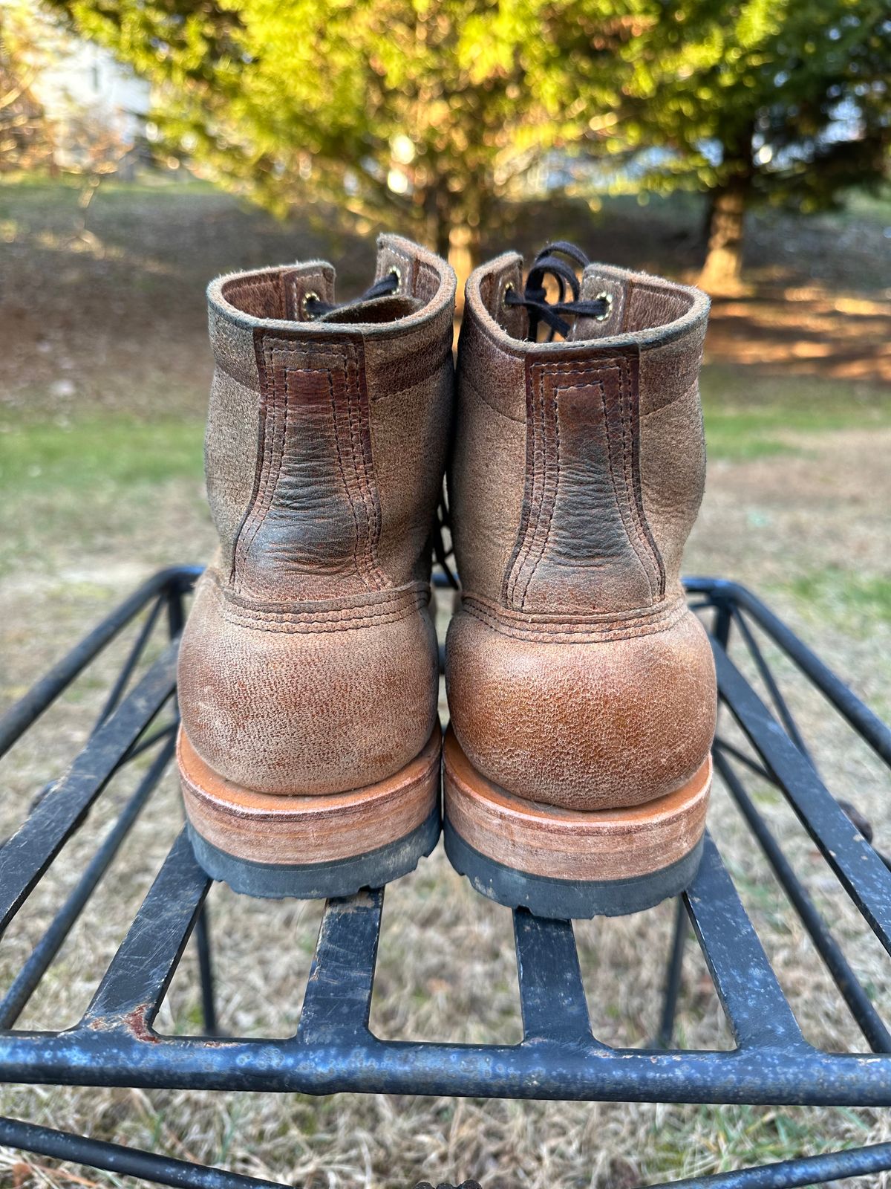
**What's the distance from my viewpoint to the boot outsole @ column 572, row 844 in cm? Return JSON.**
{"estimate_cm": 35.1}

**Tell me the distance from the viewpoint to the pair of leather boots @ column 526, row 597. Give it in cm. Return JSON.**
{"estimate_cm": 35.5}

